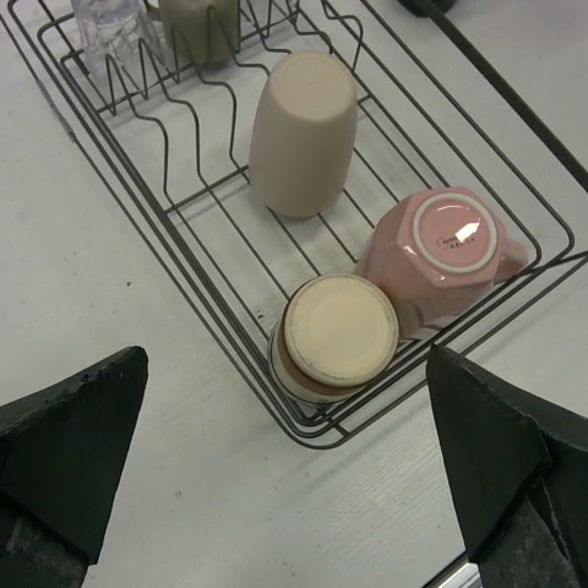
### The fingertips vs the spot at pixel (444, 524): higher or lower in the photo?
Higher

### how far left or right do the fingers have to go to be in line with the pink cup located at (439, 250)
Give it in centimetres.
Right by 7.9 centimetres

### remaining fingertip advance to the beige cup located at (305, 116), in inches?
7.3 inches

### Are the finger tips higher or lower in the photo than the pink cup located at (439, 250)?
Lower

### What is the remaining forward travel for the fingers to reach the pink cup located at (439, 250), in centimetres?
11.0 centimetres

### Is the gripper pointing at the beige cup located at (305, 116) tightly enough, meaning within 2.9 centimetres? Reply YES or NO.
YES

